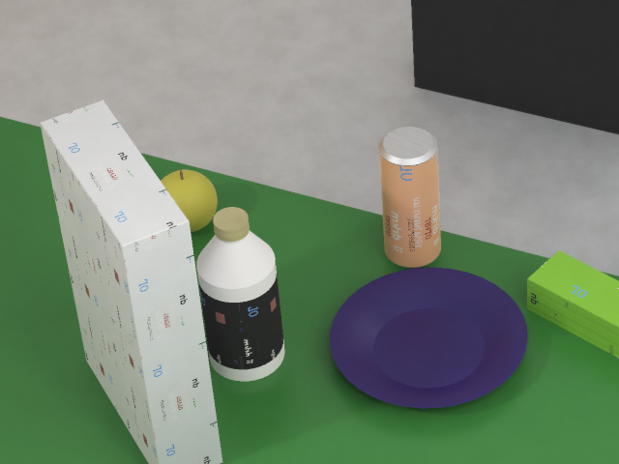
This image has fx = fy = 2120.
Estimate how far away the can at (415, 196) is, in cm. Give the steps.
True span ~ 5.1 cm
Edge pixels: (382, 198), (438, 196)
Span in the image = sqrt((438 - 382)**2 + (198 - 196)**2) = 56 px
Distance from the camera = focal length * true span / span in the image = 2120 * 5.1 / 56 = 193.1 cm
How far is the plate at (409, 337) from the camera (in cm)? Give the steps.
True span ~ 17.5 cm
Edge pixels: (330, 337), (527, 337)
Span in the image = 527 - 330 = 197 px
Distance from the camera = focal length * true span / span in the image = 2120 * 17.5 / 197 = 188.3 cm
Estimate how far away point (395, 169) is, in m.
1.90
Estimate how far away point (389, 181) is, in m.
1.91
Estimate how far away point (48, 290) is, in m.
1.99
